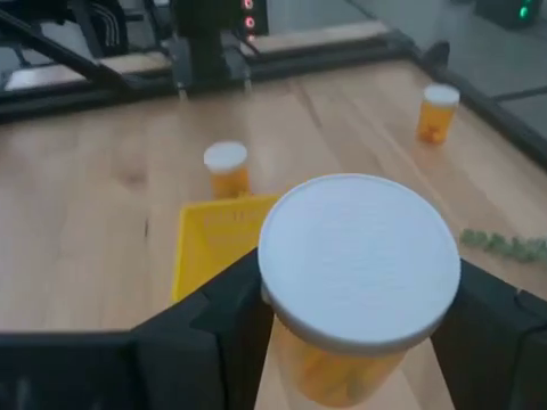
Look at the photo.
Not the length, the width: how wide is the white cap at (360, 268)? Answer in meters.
0.045 m

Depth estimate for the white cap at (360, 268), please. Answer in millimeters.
81 mm

